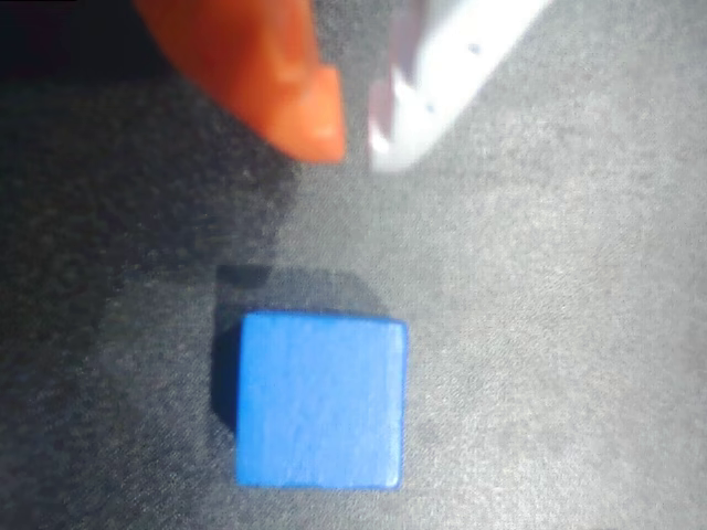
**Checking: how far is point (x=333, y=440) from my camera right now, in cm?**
12.4cm.

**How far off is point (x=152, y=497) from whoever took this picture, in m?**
0.146m.

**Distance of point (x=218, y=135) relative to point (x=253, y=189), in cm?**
1.5cm.

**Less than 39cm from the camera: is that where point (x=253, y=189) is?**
Yes.

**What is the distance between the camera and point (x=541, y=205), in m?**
0.164m.

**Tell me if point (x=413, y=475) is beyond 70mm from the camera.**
Yes.

